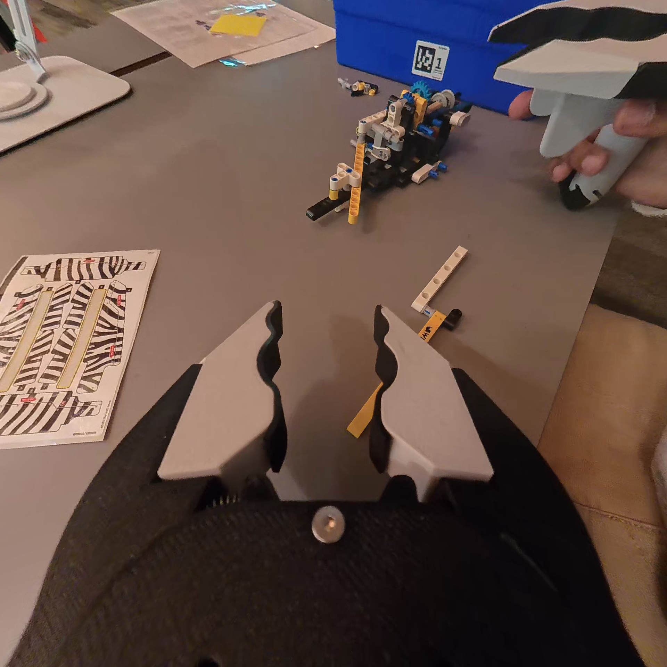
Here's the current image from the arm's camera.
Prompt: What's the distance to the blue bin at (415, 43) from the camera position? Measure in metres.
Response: 0.326 metres.

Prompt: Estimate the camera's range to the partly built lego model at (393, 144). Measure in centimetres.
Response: 24.7 centimetres.

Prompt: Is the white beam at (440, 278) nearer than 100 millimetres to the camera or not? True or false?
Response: False.

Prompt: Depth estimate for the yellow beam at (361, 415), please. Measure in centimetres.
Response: 16.0 centimetres.

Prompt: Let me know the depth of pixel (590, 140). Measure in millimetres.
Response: 213 millimetres.

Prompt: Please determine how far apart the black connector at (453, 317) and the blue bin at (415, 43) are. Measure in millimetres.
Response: 354 millimetres.

